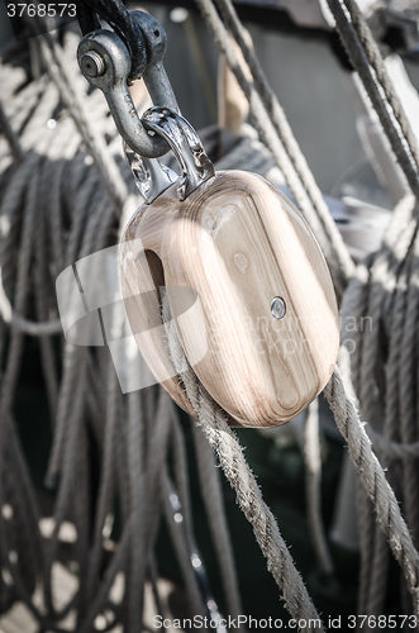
What's the depth of the wooden pulley block in this frame, in centimetres? Return JSON.
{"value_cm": 53.7}
Estimate the camera's range to the metal shackle. Report lengths in centimetres. Return JSON.
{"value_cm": 53.1}
How far does point (189, 327) lie from the point of view of this shot, in centimetres? Return JSON.
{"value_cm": 54.9}
I need to know: is point (246, 272) over 100 centimeters from the camera? Return JSON.
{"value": false}
